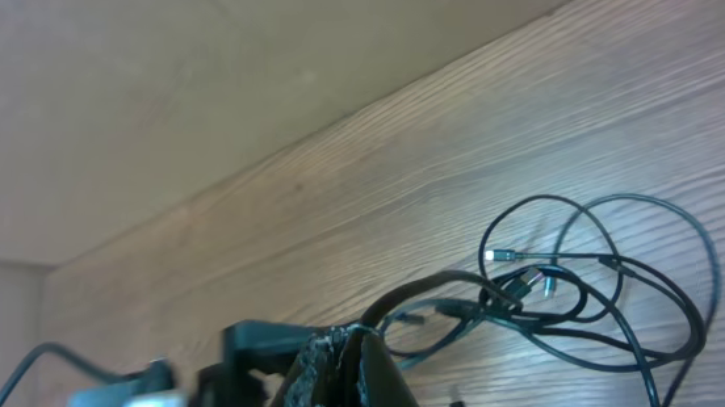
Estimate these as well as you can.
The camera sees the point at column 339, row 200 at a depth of sixty-two centimetres.
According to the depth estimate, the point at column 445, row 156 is fifty-five centimetres from the camera.
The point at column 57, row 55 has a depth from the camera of forty-four centimetres.
